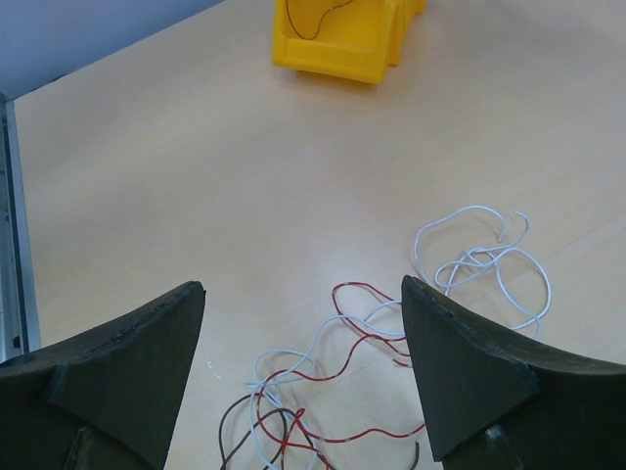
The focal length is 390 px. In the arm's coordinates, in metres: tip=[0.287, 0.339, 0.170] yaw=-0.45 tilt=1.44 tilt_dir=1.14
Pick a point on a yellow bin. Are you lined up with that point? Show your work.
Yellow bin: pixel (339, 48)
Going straight down, the gripper lands at: (338, 373)
Offset right in the picture: about 0.019 m
Offset up in the picture: about 0.282 m
Picture right, in the arm's axes = (cos(yaw), sin(yaw)) = (cos(-0.45), sin(-0.45)) = (0.900, -0.435)
Picture up, in the arm's axes = (-sin(yaw), cos(yaw)) = (0.435, 0.900)
Move = offset right * picture right + offset up * picture up = 0.019 * (0.900, -0.435) + 0.282 * (0.435, 0.900) = (0.140, 0.246) m
Goal = tip + move = (0.287, 0.339) + (0.140, 0.246) = (0.427, 0.585) m
Length of the move = sqrt(0.140^2 + 0.246^2) = 0.283 m
Lined up (within 0.02 m)? 0.283 >= 0.02, so no
